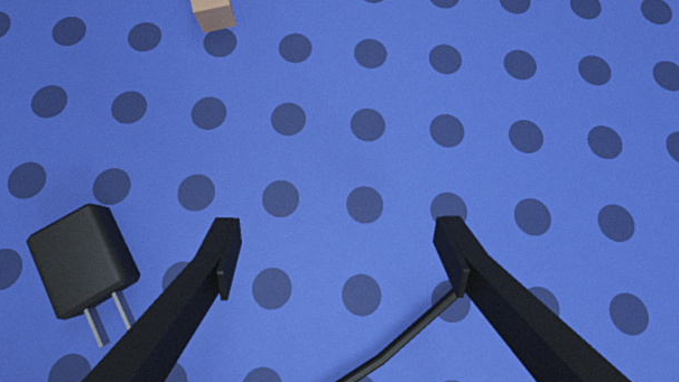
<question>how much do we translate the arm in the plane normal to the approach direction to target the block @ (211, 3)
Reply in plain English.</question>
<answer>Approximately 2.4 inches to the left and 3.0 inches up.</answer>
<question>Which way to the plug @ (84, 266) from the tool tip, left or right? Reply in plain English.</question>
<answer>Left.</answer>
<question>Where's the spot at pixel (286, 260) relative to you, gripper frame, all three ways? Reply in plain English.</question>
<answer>The move is 0.9 inches to the left, 1.4 inches down and 0.8 inches forward.</answer>
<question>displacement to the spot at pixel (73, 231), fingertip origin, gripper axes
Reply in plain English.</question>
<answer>The move is 4.5 inches to the left, 0.4 inches down and 0.6 inches forward.</answer>
